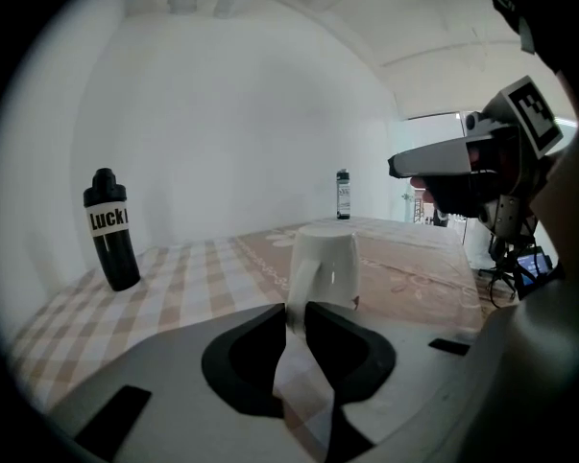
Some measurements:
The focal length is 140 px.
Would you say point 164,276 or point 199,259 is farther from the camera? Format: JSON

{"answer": "point 199,259"}

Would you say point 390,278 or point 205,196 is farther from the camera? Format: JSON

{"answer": "point 205,196"}

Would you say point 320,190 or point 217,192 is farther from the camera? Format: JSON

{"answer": "point 320,190"}

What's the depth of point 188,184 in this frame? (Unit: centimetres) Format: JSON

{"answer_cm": 40.5}

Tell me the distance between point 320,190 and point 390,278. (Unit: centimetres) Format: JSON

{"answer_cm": 59.4}

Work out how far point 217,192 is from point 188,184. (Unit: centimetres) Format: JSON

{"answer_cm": 9.8}

